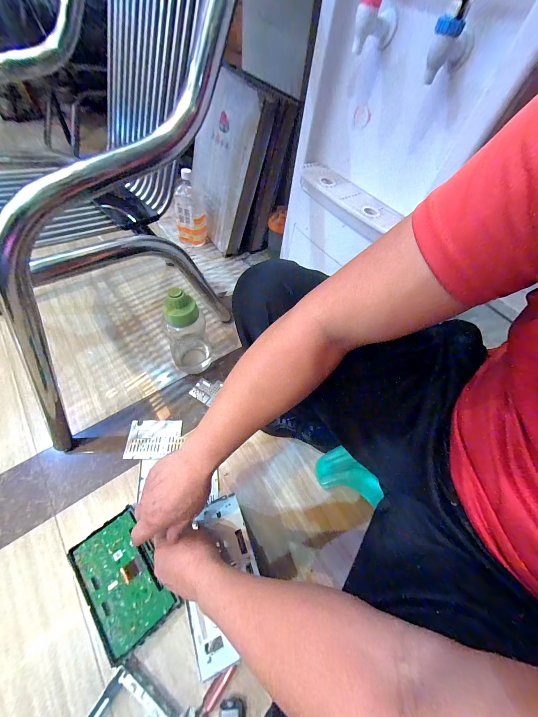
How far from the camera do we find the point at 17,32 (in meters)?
0.616

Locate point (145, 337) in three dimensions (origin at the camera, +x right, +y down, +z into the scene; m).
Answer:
(-0.390, -0.065, 0.807)

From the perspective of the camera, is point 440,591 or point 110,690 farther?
point 110,690

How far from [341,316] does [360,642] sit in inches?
10.45

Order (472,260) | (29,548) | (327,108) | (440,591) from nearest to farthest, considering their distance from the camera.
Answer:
(472,260) < (440,591) < (327,108) < (29,548)

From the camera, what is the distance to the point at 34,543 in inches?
20.74

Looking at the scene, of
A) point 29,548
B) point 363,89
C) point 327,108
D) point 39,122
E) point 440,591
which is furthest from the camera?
point 39,122

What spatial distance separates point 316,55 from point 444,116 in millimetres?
217

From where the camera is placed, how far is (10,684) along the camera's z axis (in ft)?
1.435

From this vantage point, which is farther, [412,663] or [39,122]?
[39,122]

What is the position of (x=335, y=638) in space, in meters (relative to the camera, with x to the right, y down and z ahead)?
(0.054, 0.228, 0.209)

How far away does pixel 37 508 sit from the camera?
0.558 meters

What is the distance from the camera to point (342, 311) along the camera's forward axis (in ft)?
0.781

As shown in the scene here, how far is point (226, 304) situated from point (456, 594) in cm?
77.1

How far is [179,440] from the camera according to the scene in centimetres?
64.8

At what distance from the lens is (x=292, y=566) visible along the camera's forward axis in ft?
1.772

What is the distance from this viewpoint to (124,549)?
51.6cm

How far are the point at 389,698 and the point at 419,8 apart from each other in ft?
2.268

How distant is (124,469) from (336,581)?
52.7 centimetres

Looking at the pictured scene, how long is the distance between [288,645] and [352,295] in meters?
0.308

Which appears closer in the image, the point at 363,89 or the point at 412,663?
the point at 412,663

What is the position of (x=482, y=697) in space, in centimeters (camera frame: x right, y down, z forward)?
(12.3, 19.6, 14.8)

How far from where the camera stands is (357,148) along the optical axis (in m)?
0.420
